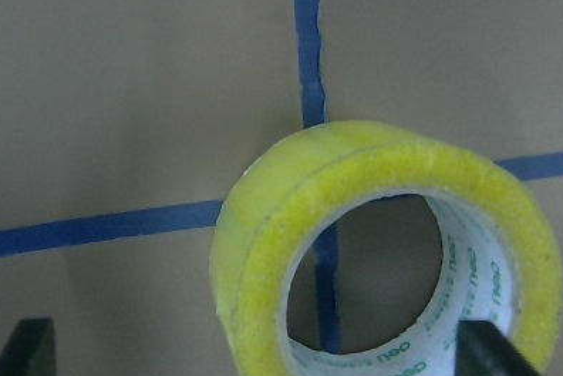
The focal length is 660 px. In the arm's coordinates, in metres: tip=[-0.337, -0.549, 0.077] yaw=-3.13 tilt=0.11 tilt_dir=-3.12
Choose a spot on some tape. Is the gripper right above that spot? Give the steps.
Tape: pixel (499, 275)
Spot straight below the gripper: (220, 264)
Offset right in the picture ≈ 0.092 m
Offset up in the picture ≈ -0.006 m
Picture right, in the arm's axes = (cos(yaw), sin(yaw)) = (cos(-3.13), sin(-3.13)) = (-1.000, -0.012)
Picture up, in the arm's axes = (-sin(yaw), cos(yaw)) = (0.012, -1.000)
Move = offset right × picture right + offset up × picture up = 0.092 × (-1.000, -0.012) + (-0.006) × (0.012, -1.000) = (-0.092, 0.005) m
Target = tip + move = (-0.337, -0.549) + (-0.092, 0.005) = (-0.429, -0.544) m
Length of the move = √((-0.092)² + 0.005²) = 0.092 m
Lined up (within 0.02 m)? 0.092 ≥ 0.02, so no
